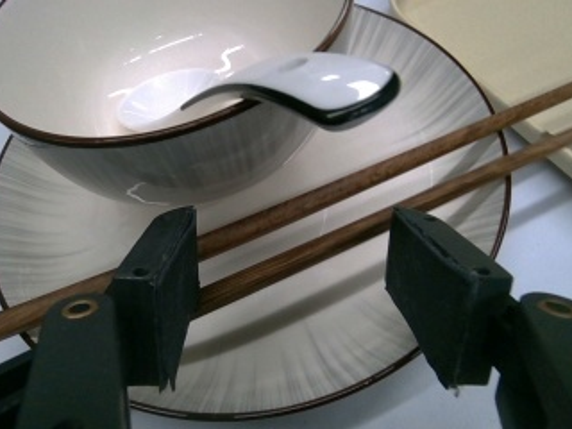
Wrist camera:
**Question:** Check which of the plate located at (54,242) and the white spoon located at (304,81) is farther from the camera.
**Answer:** The plate.

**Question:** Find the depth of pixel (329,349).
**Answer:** ~11.6 cm.

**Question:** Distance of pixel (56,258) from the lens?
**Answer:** ~13.5 cm.

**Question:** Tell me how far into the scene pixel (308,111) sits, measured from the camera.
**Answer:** ~6.3 cm.

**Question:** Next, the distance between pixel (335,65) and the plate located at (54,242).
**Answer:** ~12.4 cm.

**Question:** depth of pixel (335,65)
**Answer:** ~7.0 cm.

